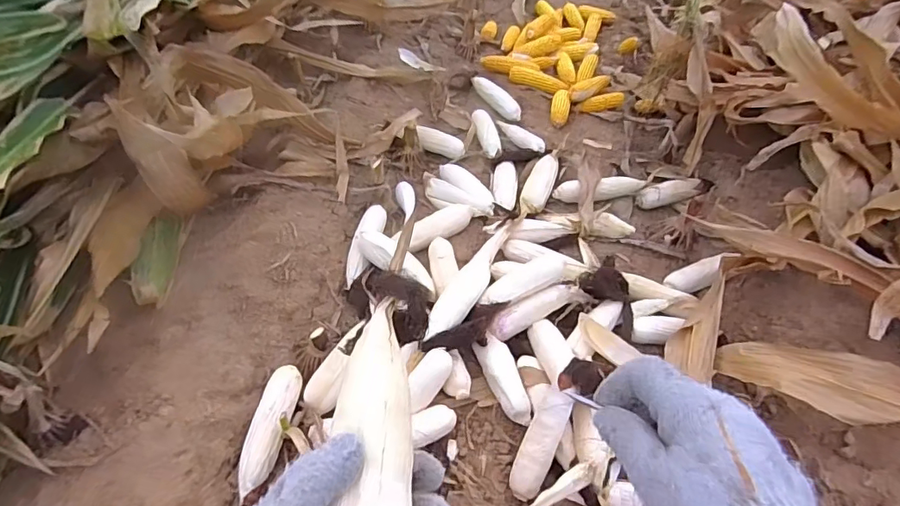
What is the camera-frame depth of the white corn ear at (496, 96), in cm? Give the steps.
Edge pixels: (474, 76), (520, 120)
Real size parallel to the image plane ≈ 18.4 cm
Size in the image = √((520 − 474)² + (120 − 76)²) = 64 px
Focal length ≈ 510 px
Depth = focal length × real size ÷ size in the image = 510 × 18.4 ÷ 64 = 146.6 cm
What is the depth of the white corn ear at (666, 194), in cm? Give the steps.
Edge pixels: (635, 200), (706, 183)
Real size parallel to the image plane ≈ 18.3 cm
Size in the image = √((706 − 635)² + (200 − 183)²) = 73 px
Depth = focal length × real size ÷ size in the image = 510 × 18.3 ÷ 73 = 127.8 cm
